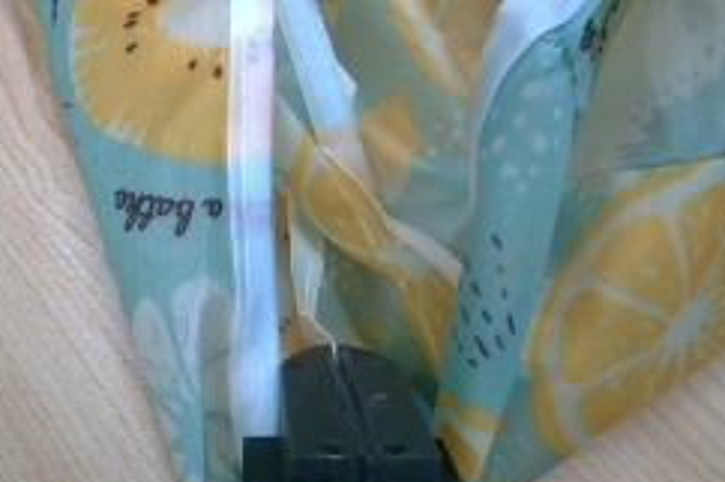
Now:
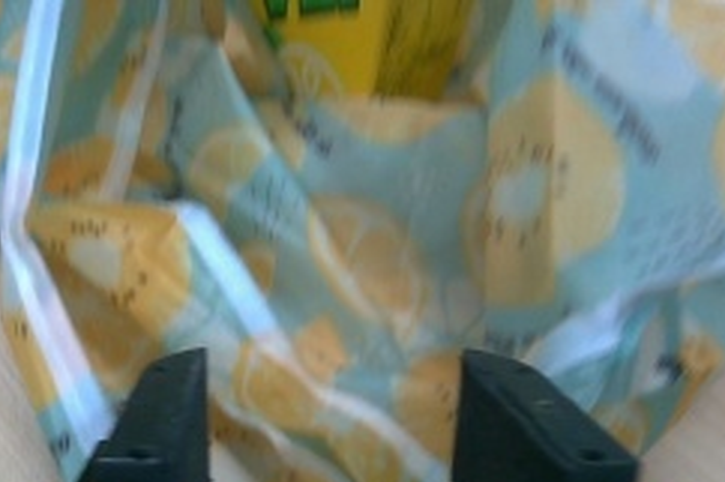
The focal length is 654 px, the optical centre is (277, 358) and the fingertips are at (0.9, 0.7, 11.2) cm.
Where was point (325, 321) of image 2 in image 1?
[398, 102]
